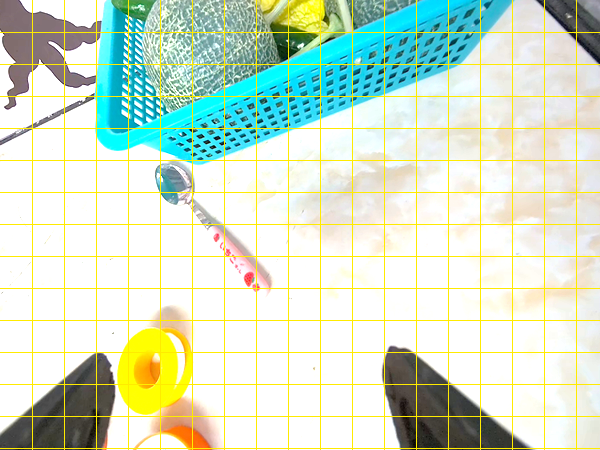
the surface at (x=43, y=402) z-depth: 0.065 metres
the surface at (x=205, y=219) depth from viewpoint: 0.277 metres
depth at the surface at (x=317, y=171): 0.278 metres
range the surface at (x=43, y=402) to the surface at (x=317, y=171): 0.245 metres
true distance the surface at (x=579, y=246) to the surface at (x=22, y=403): 0.495 metres
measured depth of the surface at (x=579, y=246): 0.226 metres
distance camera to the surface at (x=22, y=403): 0.260 metres
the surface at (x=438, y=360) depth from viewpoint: 0.219 metres
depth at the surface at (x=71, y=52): 0.370 metres
